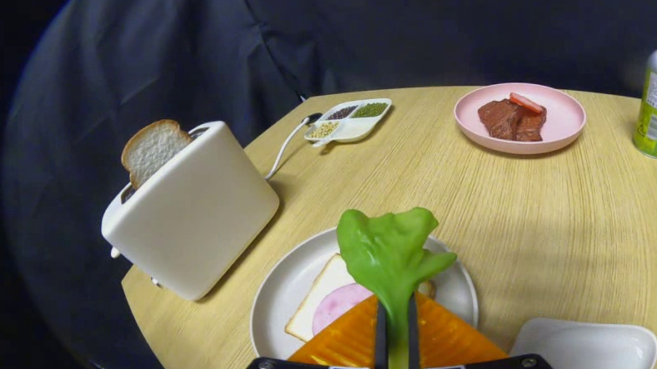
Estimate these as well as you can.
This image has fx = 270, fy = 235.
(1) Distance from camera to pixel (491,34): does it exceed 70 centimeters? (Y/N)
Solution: N
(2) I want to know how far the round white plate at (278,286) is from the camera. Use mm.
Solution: 255 millimeters
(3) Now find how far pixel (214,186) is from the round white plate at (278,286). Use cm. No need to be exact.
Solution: 15 centimeters
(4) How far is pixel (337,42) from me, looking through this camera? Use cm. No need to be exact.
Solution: 77 centimeters
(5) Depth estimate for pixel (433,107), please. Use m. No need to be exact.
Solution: 0.47 meters
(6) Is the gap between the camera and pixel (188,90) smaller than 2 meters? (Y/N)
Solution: Y
